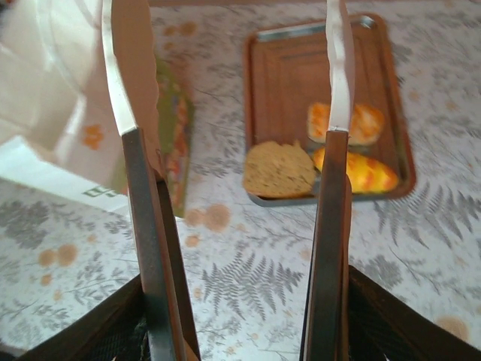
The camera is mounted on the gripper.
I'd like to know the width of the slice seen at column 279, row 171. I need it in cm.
10.9 centimeters.
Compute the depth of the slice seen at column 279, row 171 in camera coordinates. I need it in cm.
45.7 centimeters.
